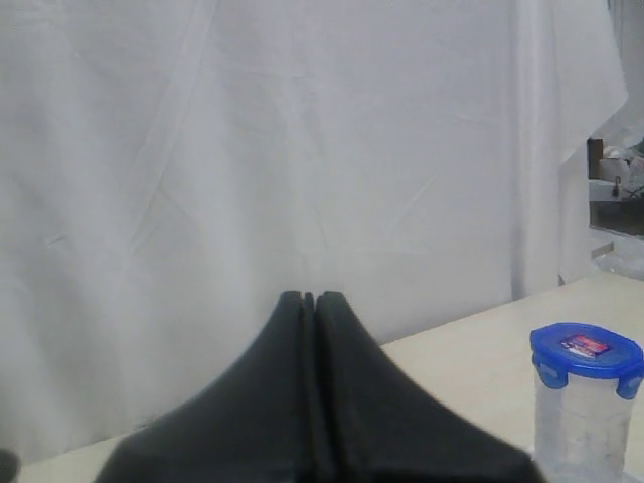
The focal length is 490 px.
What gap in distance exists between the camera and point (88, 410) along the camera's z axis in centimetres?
61.9

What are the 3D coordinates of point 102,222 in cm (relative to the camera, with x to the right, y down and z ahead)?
(-26.0, 0.5, 59.4)

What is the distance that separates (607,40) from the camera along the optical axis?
0.936 meters

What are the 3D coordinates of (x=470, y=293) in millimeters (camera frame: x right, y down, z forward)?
(285, 141, 943)

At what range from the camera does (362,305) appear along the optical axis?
81.4cm

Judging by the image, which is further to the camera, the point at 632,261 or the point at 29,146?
the point at 632,261

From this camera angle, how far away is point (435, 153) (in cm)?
84.3

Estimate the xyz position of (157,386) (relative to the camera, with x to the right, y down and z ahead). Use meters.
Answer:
(-0.215, 0.222, 0.660)

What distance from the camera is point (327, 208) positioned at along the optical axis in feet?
2.471

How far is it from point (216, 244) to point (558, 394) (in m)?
0.439

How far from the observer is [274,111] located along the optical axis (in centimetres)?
68.7

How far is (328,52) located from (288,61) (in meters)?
0.066

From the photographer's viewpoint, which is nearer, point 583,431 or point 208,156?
point 583,431

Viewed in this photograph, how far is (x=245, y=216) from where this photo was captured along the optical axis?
68.8 cm

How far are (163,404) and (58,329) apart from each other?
174mm

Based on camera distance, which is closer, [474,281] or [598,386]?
[598,386]

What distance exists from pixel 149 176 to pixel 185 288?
0.506ft

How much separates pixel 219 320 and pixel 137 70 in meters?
0.341

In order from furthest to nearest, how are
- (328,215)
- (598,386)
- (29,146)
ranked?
(328,215) → (29,146) → (598,386)

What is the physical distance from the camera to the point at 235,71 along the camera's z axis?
653 millimetres

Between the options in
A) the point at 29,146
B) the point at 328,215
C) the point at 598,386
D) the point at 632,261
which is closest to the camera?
the point at 598,386

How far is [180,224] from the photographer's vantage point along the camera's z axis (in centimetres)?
64.4

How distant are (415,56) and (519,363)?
0.498 metres
